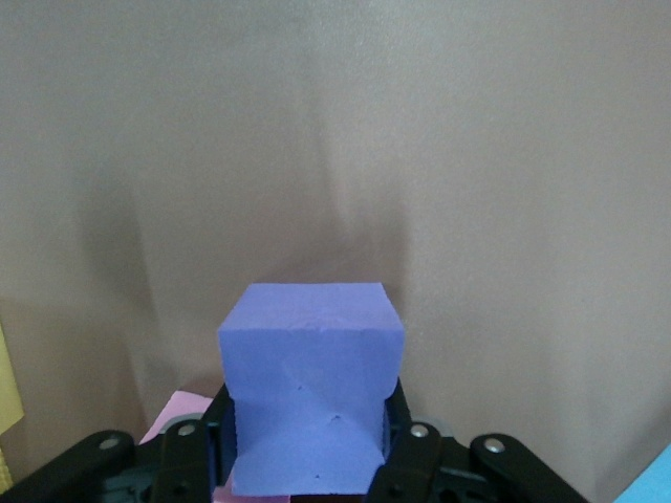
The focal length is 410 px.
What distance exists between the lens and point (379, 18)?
165mm

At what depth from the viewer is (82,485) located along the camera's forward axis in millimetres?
92

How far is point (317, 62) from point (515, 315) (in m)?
0.145

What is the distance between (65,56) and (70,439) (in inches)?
7.01

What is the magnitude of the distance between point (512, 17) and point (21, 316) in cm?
25.4

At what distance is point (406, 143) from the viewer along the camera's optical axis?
0.575ft

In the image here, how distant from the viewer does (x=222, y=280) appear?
0.185m

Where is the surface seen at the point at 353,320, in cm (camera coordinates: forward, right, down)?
(13.3, 0.5, 2.1)

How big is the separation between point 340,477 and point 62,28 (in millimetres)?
203

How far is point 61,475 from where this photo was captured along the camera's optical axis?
0.094 m

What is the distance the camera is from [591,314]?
19.2 centimetres

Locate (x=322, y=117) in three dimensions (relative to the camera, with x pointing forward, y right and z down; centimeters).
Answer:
(17.3, -0.7, -5.9)

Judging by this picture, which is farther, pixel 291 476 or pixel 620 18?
pixel 620 18

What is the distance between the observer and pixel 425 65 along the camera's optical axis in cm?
16.9

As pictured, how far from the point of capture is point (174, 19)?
0.164 m

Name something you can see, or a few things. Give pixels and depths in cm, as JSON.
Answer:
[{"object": "cube", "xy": [311, 383], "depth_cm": 13.0}]

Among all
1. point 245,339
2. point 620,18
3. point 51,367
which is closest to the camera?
point 245,339

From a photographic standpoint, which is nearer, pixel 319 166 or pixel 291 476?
pixel 291 476
